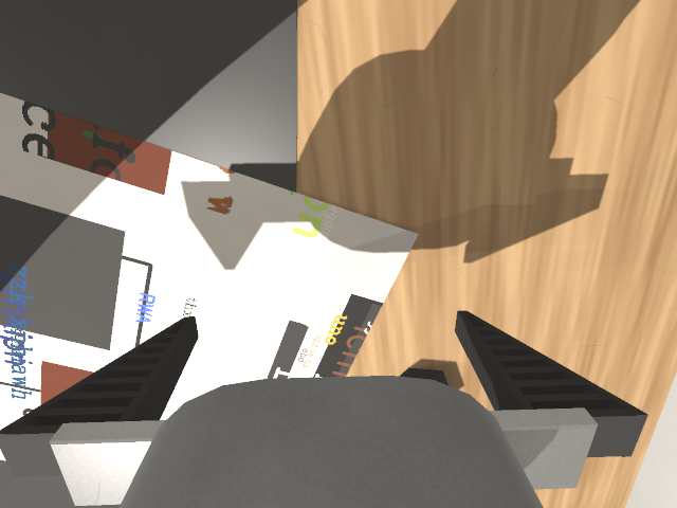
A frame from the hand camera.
1. Is the sheet of paper seen at (166, 257) leftward or rightward of the gripper? Tell me briefly.
Left, I think.
2. left or right of the jaws: pixel (270, 169)
Tell me briefly.
Left, judging by the image.
3. how much do i slide the jaws over and up or down so they're lined up on pixel (614, 35)
Round it. Tell me briefly.
10cm to the right and 10cm up, then it's aligned.
4. What is the distance that the fingertips are from pixel (470, 180)? Round it. Answer in a sentence.
Pixel (470, 180) is 8cm away.
5. After a 5cm push forward along its pointing axis, is the end effector still shy of the sheet of paper seen at (166, 257)?
No
6. Estimate how much forward motion is left before the fingertips come level with pixel (614, 35). Round it. Tell me briefly.
Still 2cm.
7. Identify whether the end effector should move up or down in the wrist image to point at the sheet of paper seen at (166, 257). Tell me briefly.
Up, in its own frame.
